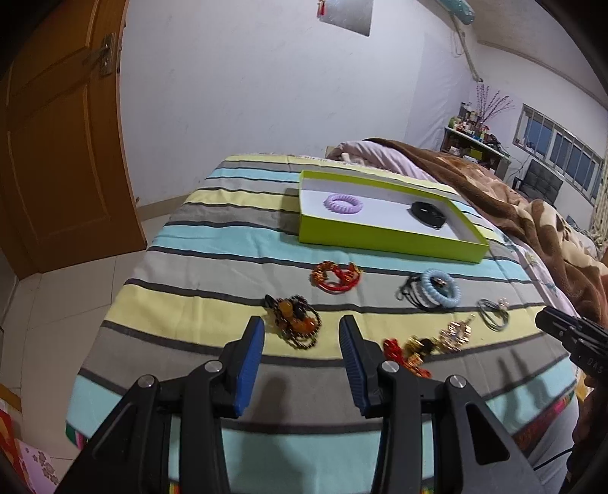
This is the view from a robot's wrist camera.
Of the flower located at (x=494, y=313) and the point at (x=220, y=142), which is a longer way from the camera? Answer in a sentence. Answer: Given the flower located at (x=494, y=313) and the point at (x=220, y=142), the farther one from the lens is the point at (x=220, y=142).
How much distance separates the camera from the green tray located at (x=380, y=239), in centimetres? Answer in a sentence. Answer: The depth of the green tray located at (x=380, y=239) is 25cm.
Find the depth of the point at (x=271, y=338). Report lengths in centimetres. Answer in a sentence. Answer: Along the camera's viewing axis, the point at (x=271, y=338) is 17cm out.
